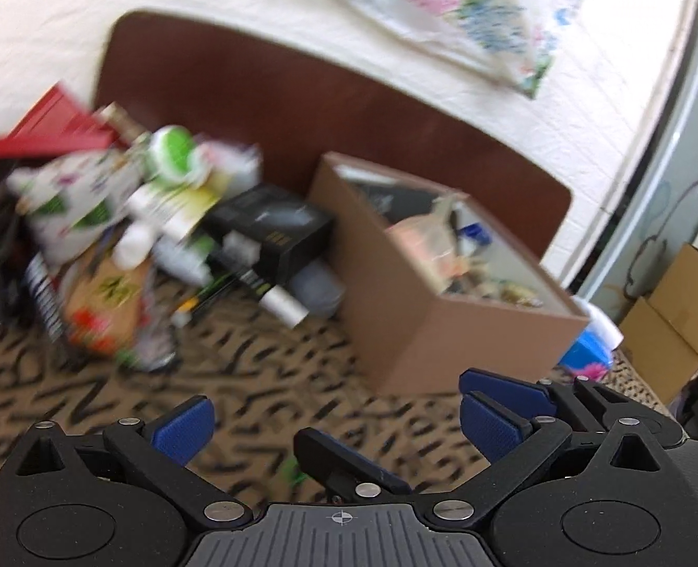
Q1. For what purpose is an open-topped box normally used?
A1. It is normally used to hold and store items.

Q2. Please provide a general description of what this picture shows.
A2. A robotic gripper is positioned above a patterned tan and black cloth surface, on which an open brown box of items and a pile of assorted household articles rest in front of a dark reddish-brown board and a white wall.

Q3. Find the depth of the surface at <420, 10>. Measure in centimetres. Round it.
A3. approximately 42 centimeters

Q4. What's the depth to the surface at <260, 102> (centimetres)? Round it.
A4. approximately 44 centimeters

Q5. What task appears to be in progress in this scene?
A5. The task appears to be sorting or tidying assorted household items with a gripper.

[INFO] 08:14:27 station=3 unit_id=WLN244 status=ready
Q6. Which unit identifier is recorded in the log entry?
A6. WLN244

